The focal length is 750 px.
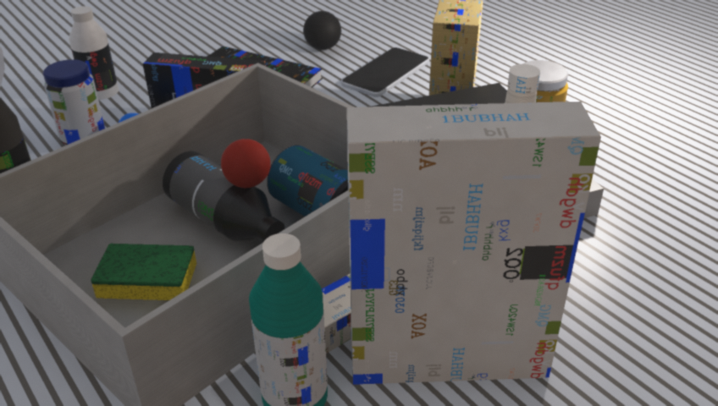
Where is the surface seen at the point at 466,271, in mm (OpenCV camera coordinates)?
(91, 58, 630)

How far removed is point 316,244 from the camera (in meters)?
0.748

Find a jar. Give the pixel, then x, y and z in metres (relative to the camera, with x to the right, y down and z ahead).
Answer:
(73, 100), at (-0.386, -0.139, 1.008)

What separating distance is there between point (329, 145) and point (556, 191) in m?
0.426

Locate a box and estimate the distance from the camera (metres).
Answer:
(455, 45), 1.020 metres

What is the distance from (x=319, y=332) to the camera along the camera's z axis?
63.4 centimetres

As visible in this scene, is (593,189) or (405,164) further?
(593,189)

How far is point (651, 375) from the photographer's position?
2.357 feet

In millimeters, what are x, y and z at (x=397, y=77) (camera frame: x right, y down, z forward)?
(62, -203, 1206)

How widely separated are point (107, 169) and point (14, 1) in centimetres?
82.6

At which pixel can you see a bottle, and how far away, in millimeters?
[93, 51], 1124 millimeters

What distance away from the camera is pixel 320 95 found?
3.039 feet

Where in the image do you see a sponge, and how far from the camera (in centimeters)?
(144,271), 79.9 centimeters

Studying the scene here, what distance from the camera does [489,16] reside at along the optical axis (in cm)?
142.4

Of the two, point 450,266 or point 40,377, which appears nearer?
point 450,266

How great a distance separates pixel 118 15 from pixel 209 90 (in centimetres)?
60.6

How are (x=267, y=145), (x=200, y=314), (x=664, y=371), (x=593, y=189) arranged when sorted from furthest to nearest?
1. (x=267, y=145)
2. (x=593, y=189)
3. (x=664, y=371)
4. (x=200, y=314)

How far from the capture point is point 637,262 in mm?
850

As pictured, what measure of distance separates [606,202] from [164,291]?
0.549 m

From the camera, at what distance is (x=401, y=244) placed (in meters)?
0.609

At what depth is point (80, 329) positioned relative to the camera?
2.236 feet
